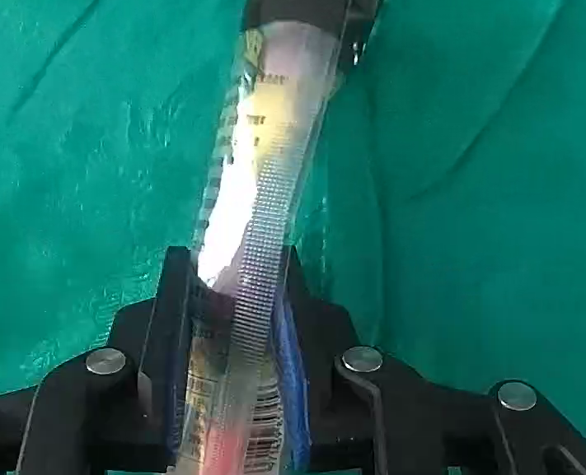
The long stick pack at column 273, row 156 — depth?
Answer: 11.6 centimeters
The surface at column 339, row 356 — depth?
Answer: 8.7 centimeters
The surface at column 200, row 87 — depth?
Answer: 14.7 centimeters
The surface at column 408, row 214 — depth?
Answer: 13.9 centimeters
